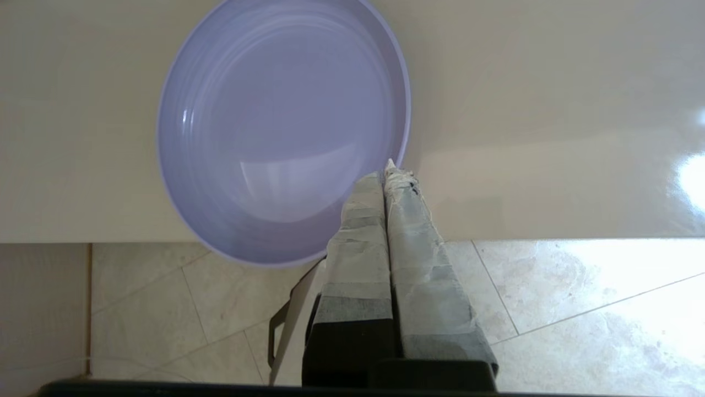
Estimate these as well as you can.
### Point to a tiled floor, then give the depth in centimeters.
column 550, row 320, 100.1 cm

